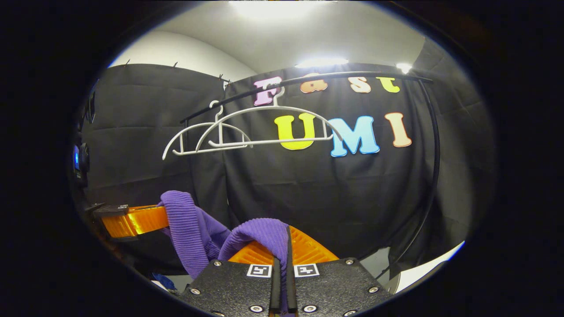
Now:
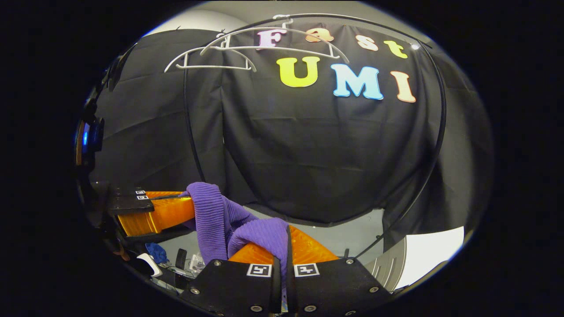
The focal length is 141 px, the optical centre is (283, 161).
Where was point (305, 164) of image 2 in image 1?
[308, 223]
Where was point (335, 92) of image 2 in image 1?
[332, 153]
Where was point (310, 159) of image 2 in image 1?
[313, 219]
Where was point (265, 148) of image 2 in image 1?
[268, 210]
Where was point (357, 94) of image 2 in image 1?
[353, 151]
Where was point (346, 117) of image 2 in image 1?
[344, 178]
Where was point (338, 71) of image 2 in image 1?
[334, 126]
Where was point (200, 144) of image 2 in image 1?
[205, 204]
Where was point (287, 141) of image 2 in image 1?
[289, 204]
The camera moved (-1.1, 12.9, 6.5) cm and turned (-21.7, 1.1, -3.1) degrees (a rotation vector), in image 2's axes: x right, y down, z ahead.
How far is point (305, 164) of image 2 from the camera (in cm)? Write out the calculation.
Same point in image 1: (308, 223)
Lens distortion: too large to triangulate
Depth ~ 103.2 cm
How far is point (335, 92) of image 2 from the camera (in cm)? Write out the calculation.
Same point in image 1: (332, 153)
Lens distortion: too large to triangulate
Depth ~ 78.3 cm
